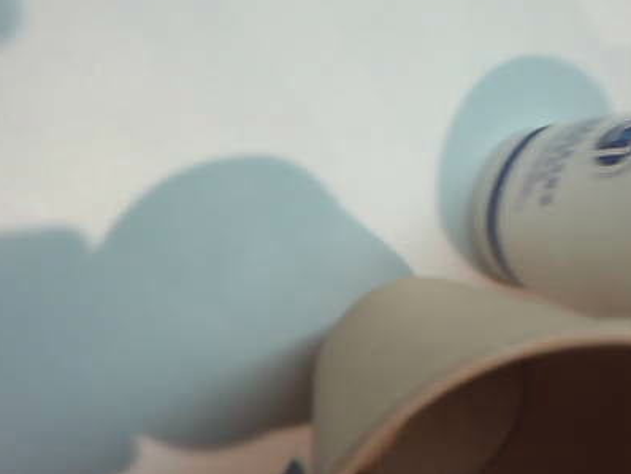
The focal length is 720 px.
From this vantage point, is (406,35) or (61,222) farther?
(406,35)

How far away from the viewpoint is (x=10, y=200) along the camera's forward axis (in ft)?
0.56

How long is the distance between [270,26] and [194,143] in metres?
0.04

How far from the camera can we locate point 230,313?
0.20m

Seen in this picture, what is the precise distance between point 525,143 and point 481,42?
0.03 m

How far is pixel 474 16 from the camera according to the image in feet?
0.69

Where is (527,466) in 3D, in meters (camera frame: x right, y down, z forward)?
(0.056, 0.061, 0.190)

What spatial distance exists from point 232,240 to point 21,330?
0.174ft

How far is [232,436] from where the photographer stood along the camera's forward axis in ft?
0.66

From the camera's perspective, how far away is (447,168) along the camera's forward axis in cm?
21.7

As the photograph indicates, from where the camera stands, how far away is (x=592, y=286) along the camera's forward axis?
167 mm

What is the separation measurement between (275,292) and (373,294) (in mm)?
29

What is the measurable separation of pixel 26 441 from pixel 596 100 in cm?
19.7

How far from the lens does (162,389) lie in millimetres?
192

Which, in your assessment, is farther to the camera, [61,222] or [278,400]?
[278,400]

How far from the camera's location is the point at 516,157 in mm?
207

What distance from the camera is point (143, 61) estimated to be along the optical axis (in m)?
0.18

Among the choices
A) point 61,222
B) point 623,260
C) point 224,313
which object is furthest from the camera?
point 224,313

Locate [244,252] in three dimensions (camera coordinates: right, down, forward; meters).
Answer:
(-0.019, 0.004, 0.195)

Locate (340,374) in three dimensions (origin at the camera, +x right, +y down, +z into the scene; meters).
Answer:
(0.005, 0.030, 0.156)

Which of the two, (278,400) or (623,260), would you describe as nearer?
(623,260)

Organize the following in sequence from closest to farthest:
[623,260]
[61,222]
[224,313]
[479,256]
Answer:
[623,260] → [61,222] → [224,313] → [479,256]
